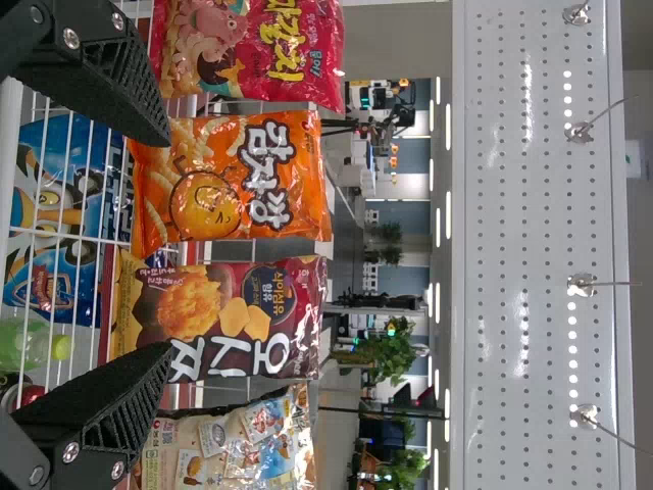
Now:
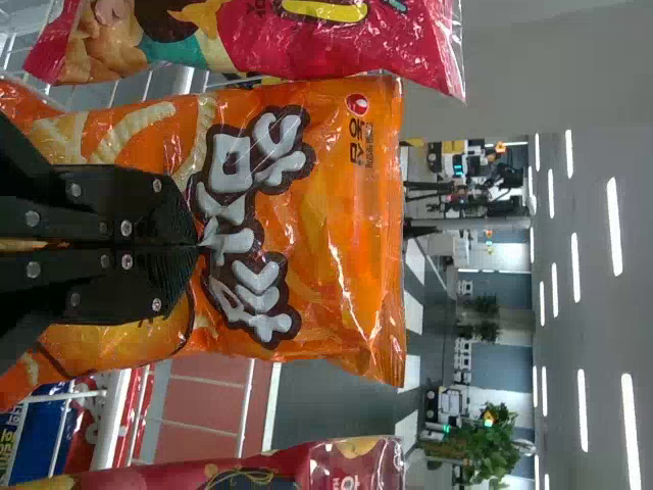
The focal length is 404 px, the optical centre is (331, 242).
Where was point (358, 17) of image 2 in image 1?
[300, 79]
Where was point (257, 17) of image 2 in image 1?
[256, 77]
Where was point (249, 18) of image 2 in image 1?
[252, 78]
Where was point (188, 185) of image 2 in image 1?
[237, 150]
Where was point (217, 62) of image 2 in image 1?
[236, 95]
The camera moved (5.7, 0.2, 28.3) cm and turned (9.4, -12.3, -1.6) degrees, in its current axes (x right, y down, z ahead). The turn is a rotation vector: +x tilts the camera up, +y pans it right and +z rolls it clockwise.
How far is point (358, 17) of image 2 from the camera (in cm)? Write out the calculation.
Same point in image 1: (300, 79)
Lens distortion: small
With the camera's turn undone = (300, 79) rotated by (-9.4, 12.3, 1.6) degrees = (390, 152)
Shift in y = 152 - 17 = 135 px
Pixels from centre = 152 - 242 = -90 px
Depth = (focal length * move down - pixels from centre * move ahead) / shift = (404 * 0.2 - (-90) * 28.3) / 135 = (80.8 - (-2547)) / 135 = 2627.8 / 135 = 19.5 cm
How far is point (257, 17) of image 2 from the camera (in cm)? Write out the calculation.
Same point in image 1: (256, 77)
Lens distortion: small
With the camera's turn undone = (256, 77) rotated by (-9.4, 12.3, 1.6) degrees = (349, 151)
Shift in y = 151 - 17 = 134 px
Pixels from centre = 151 - 242 = -91 px
Depth = (focal length * move down - pixels from centre * move ahead) / shift = (404 * 0.2 - (-91) * 28.3) / 134 = (80.8 - (-2575.3)) / 134 = 2656.1 / 134 = 19.8 cm
